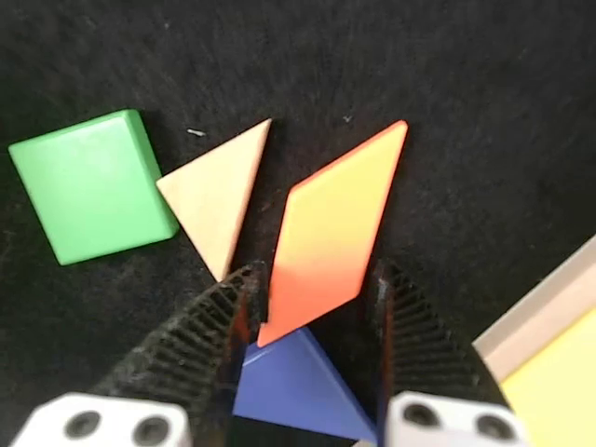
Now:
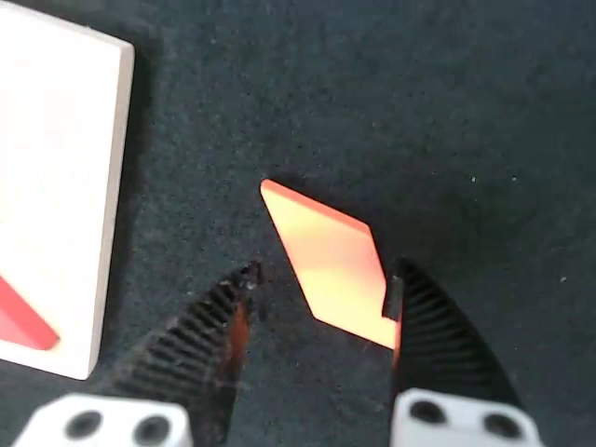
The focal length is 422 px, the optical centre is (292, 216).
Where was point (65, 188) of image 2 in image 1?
out of view
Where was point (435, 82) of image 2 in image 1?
out of view
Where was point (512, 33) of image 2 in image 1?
out of view
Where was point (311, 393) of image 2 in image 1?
out of view
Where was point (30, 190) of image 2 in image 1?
out of view
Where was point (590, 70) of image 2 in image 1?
out of view
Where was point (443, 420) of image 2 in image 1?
on the gripper
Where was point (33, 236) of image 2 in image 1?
out of view
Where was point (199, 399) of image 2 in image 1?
on the gripper
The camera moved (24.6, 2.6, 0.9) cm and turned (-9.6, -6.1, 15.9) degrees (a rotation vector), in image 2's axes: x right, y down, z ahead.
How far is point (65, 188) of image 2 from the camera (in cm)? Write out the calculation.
In image 1: out of view, so can't triangulate
Depth by eye ≈ 12.7 cm
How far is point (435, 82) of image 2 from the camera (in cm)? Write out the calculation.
In image 1: out of view, so can't triangulate
Depth by eye ≈ 11.3 cm
